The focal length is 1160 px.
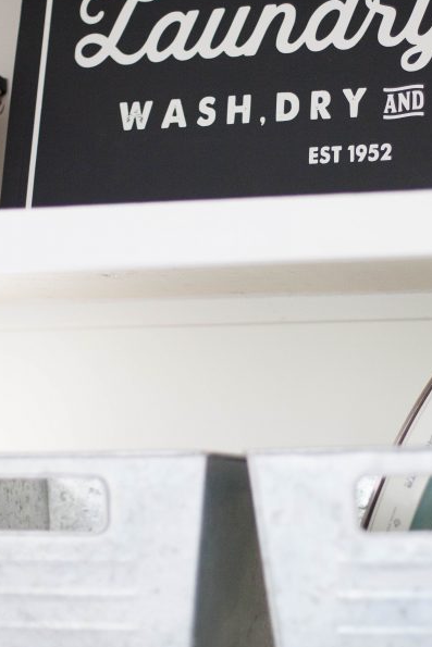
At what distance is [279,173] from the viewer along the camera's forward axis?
1.13 metres

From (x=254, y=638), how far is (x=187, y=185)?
439 mm

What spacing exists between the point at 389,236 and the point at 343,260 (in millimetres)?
41

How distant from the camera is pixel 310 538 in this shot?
80cm

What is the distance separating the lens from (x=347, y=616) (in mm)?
794

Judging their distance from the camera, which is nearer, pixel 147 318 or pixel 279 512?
pixel 279 512

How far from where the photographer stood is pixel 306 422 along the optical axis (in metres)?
1.19

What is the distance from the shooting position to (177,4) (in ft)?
3.91

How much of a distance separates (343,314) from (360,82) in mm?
236

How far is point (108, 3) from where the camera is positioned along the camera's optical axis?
1215 mm

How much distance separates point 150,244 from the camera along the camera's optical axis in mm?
886

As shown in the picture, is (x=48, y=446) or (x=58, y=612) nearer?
(x=58, y=612)

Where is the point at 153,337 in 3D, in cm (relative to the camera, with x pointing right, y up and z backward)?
(-7, -1, -124)

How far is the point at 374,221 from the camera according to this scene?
0.84 metres

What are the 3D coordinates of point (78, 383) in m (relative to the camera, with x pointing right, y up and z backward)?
(-0.15, -0.06, -1.25)

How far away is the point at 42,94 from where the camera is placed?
122cm

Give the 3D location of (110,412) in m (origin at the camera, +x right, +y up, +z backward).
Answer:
(-0.11, -0.09, -1.24)

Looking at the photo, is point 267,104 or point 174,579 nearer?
point 174,579

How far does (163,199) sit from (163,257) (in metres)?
0.28

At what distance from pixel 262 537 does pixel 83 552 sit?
133mm

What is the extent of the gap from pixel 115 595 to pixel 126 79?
576 millimetres
